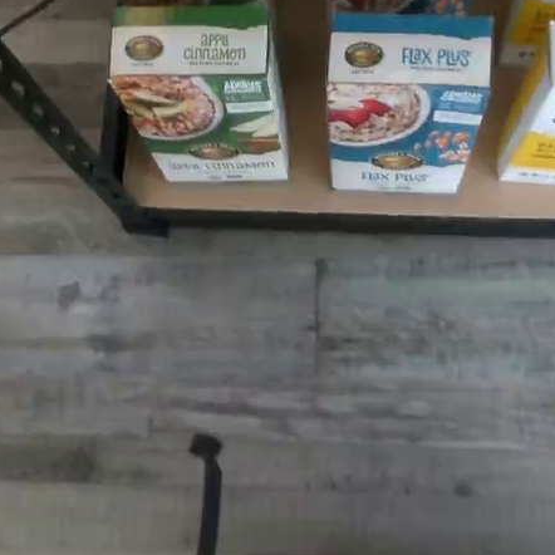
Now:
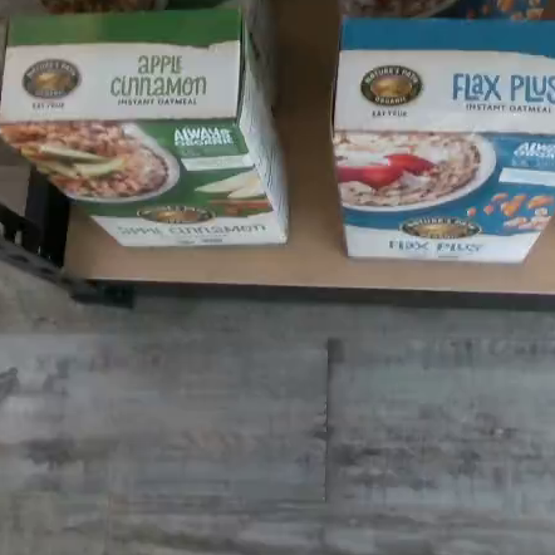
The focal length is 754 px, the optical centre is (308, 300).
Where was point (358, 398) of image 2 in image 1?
[339, 302]
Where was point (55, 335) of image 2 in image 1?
[108, 258]
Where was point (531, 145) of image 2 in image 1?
[450, 92]
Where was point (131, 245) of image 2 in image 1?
[175, 181]
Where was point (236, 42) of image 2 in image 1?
[264, 26]
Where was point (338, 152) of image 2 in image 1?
[330, 97]
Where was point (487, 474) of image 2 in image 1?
[434, 354]
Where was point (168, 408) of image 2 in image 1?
[196, 311]
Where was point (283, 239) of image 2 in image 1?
[285, 176]
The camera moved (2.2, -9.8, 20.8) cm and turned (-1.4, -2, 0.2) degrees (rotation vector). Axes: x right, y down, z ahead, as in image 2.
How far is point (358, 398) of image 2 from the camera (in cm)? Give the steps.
Same point in image 1: (339, 302)
Lens distortion: small
Corrected for the turn = (339, 302) rotated by (1.4, 2, -0.2) degrees = (365, 283)
Shift in y = 283 − 398 = -115 px
Pixels from centre = 283 − 300 = -17 px
Depth = (focal length × move down − pixels from centre × move ahead) / shift = (754 × (-9.8) − (-17) × 20.8) / (-115) = (-7389.2 − (-353.6)) / (-115) = -7035.6 / (-115) = 61.2 cm
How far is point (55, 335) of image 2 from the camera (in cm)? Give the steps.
Same point in image 1: (108, 258)
Lens distortion: small
Corrected for the turn = (108, 258) rotated by (1.4, 2, -0.2) degrees = (135, 241)
Shift in y = 241 − 335 = -94 px
Pixels from centre = 241 − 300 = -59 px
Depth = (focal length × move down − pixels from centre × move ahead) / shift = (754 × (-9.8) − (-59) × 20.8) / (-94) = (-7389.2 − (-1227.2)) / (-94) = -6162 / (-94) = 65.6 cm
